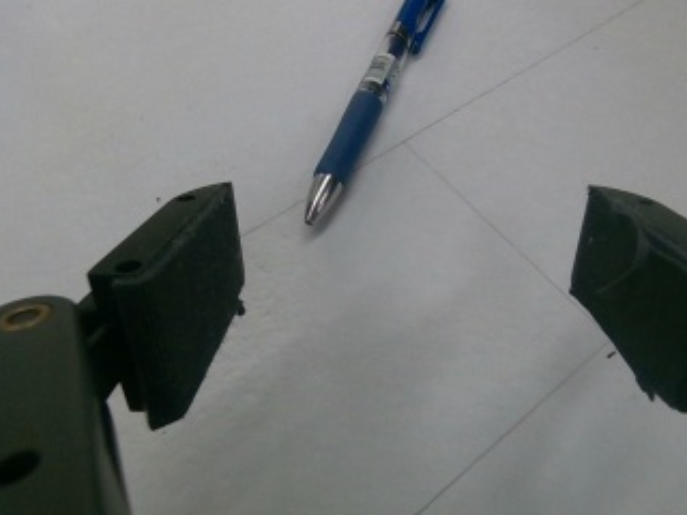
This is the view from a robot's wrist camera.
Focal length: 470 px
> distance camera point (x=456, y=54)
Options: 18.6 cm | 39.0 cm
18.6 cm
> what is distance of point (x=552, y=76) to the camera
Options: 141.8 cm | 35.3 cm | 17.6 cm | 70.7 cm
17.6 cm
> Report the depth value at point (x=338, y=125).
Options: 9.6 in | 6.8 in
6.8 in
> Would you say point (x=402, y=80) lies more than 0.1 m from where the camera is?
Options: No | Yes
Yes
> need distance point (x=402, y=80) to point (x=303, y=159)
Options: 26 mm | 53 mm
53 mm
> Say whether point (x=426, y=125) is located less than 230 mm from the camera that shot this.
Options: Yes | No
Yes
